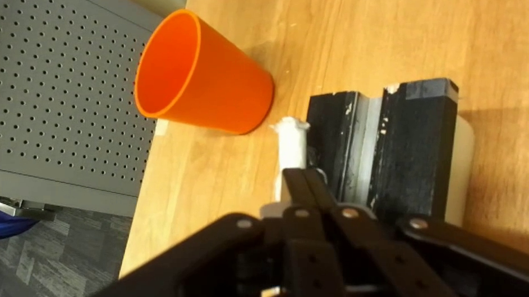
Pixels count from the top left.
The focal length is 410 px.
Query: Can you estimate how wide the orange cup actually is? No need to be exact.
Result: Roughly 7 cm.
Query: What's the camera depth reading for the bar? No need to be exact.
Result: The bar sits about 16 cm away.
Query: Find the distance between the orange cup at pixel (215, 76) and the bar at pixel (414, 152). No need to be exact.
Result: My estimate is 14 cm.
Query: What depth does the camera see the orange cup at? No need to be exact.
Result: Close to 27 cm.
